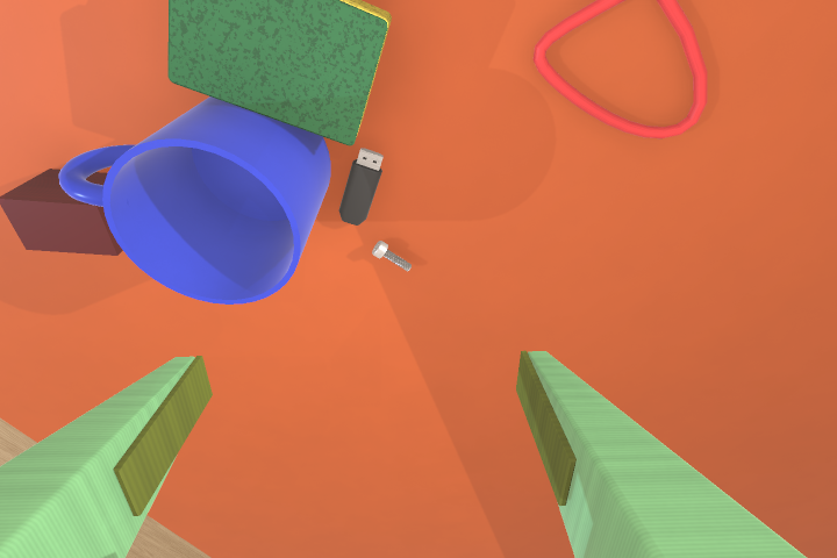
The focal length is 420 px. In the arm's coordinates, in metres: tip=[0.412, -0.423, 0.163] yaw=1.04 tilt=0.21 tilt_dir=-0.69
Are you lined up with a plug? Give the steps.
Plug: at (360, 186)
Spot straight below the gripper: (394, 135)
Gap right in the image ≈ -0.021 m
Gap up in the image ≈ -0.027 m
Image right, in the arm's axes = (cos(yaw), sin(yaw)) = (cos(1.04), sin(1.04)) = (0.506, 0.862)
Image up, in the arm's axes = (-sin(yaw), cos(yaw)) = (-0.862, 0.506)
Move = gap right × image right + gap up × image up = -0.021 × (0.506, 0.862) + (-0.027) × (-0.862, 0.506) = (0.013, -0.032) m
Target = tip + move = (0.412, -0.423) + (0.013, -0.032) = (0.425, -0.455) m
Distance to move = √(0.013² + (-0.032)²) = 0.035 m
Lined up (within 0.02 m)? 0.035 ≥ 0.02, so no
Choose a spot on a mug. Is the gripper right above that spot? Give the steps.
Mug: at (210, 200)
Spot straight below the gripper: (394, 135)
Gap right in the image ≈ -0.115 m
Gap up in the image ≈ -0.036 m
Image right, in the arm's axes = (cos(yaw), sin(yaw)) = (cos(1.04), sin(1.04)) = (0.506, 0.862)
Image up, in the arm's axes = (-sin(yaw), cos(yaw)) = (-0.862, 0.506)
Move = gap right × image right + gap up × image up = -0.115 × (0.506, 0.862) + (-0.036) × (-0.862, 0.506) = (-0.027, -0.117) m
Target = tip + move = (0.412, -0.423) + (-0.027, -0.117) = (0.385, -0.540) m
Distance to move = √((-0.027)² + (-0.117)²) = 0.120 m
Lined up (within 0.02 m)? 0.120 ≥ 0.02, so no
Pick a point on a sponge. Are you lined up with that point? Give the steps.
Sponge: at (281, 58)
Spot straight below the gripper: (394, 135)
Gap right in the image ≈ -0.048 m
Gap up in the image ≈ 0.047 m
Image right, in the arm's axes = (cos(yaw), sin(yaw)) = (cos(1.04), sin(1.04)) = (0.506, 0.862)
Image up, in the arm's axes = (-sin(yaw), cos(yaw)) = (-0.862, 0.506)
Move = gap right × image right + gap up × image up = -0.048 × (0.506, 0.862) + 0.047 × (-0.862, 0.506) = (-0.065, -0.018) m
Target = tip + move = (0.412, -0.423) + (-0.065, -0.018) = (0.347, -0.441) m
Distance to move = √((-0.065)² + (-0.018)²) = 0.067 m
Lined up (within 0.02 m)? 0.067 ≥ 0.02, so no
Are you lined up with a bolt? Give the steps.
Bolt: at (390, 255)
Spot straight below the gripper: (394, 135)
Gap right in the image ≈ -0.005 m
Gap up in the image ≈ -0.080 m
Image right, in the arm's axes = (cos(yaw), sin(yaw)) = (cos(1.04), sin(1.04)) = (0.506, 0.862)
Image up, in the arm's axes = (-sin(yaw), cos(yaw)) = (-0.862, 0.506)
Move = gap right × image right + gap up × image up = -0.005 × (0.506, 0.862) + (-0.080) × (-0.862, 0.506) = (0.066, -0.045) m
Target = tip + move = (0.412, -0.423) + (0.066, -0.045) = (0.478, -0.468) m
Distance to move = √(0.066² + (-0.045)²) = 0.080 m
Lined up (within 0.02 m)? 0.080 ≥ 0.02, so no
